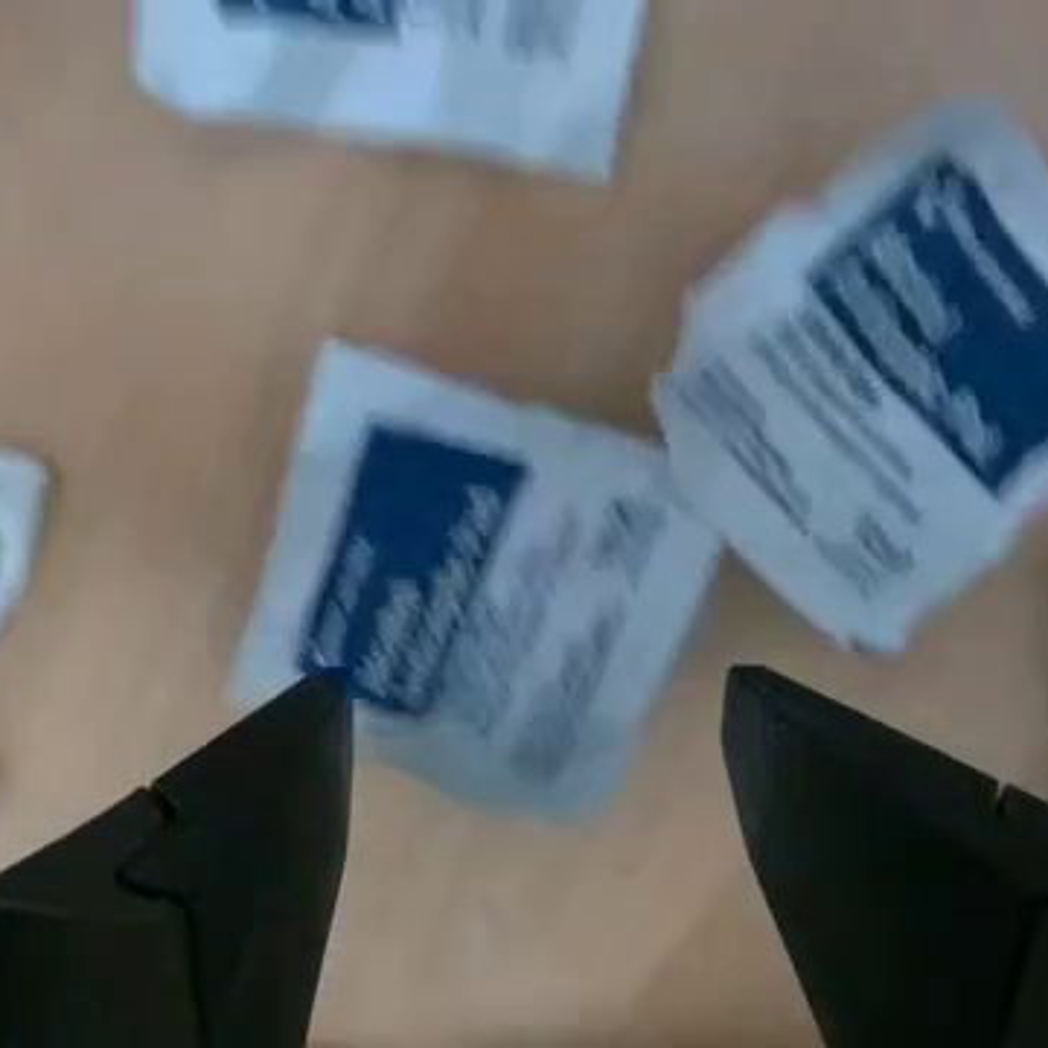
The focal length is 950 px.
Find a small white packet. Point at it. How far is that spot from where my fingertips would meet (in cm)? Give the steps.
Where the fingertips would meet: pixel (534, 698), depth ≈ 11.0 cm
Small white packet: pixel (487, 77), depth ≈ 9.2 cm
Ahead = object depth - fingertip depth = 9.2 - 11.0 = -1.8 cm
Right of the fingertips ≈ -0.6 cm
Down from the fingertips ≈ -6.4 cm
Distance = √(ahead² + right² + down²) = √((-1.8)² + (-0.6)² + (-6.4)²) = 6.7 cm
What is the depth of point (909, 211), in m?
0.09
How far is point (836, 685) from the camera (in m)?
0.12
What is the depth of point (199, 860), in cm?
6.4
